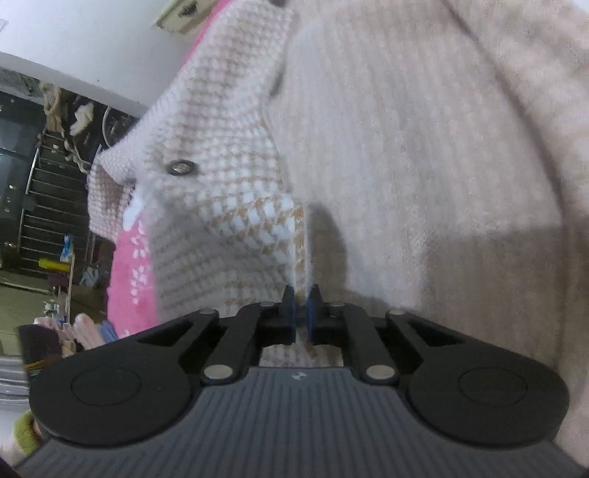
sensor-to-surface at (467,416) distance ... 4.3 centimeters
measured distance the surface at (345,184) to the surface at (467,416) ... 12.8 centimeters
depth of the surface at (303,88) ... 18.2 centimeters
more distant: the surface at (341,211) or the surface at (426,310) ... the surface at (341,211)
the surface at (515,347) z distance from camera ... 8.3 centimeters
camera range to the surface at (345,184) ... 14.7 centimeters
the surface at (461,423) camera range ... 4.1 centimeters
